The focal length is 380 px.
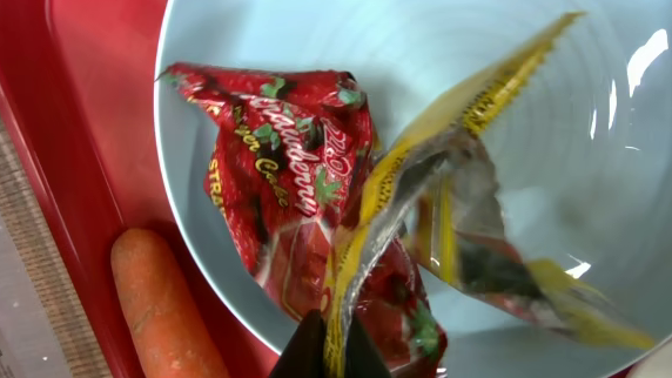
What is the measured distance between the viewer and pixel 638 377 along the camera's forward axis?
0.444 feet

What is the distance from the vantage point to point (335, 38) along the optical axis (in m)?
0.121

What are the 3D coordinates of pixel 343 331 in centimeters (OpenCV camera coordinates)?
(0.2, 2.9, 7.6)

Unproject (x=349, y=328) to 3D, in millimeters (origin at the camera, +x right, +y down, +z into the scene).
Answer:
(3, 29, 79)

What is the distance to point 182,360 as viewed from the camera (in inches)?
4.68

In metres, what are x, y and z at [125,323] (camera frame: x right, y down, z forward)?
(-0.071, 0.045, 0.126)

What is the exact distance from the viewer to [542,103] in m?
0.126

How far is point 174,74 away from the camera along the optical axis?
0.105 m

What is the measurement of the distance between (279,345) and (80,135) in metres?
0.094

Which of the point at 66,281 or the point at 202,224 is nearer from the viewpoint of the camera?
the point at 202,224

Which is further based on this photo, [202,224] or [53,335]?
[53,335]

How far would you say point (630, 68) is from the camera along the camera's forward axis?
0.404ft

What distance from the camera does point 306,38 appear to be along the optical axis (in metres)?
0.121

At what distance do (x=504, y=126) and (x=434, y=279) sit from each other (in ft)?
0.190

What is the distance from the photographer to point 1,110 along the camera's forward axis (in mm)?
112

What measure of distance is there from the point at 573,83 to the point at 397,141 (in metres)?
0.062

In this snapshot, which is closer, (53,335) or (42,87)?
(42,87)

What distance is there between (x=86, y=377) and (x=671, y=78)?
9.20 inches

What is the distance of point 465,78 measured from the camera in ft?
0.408

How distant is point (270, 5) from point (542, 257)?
0.124m
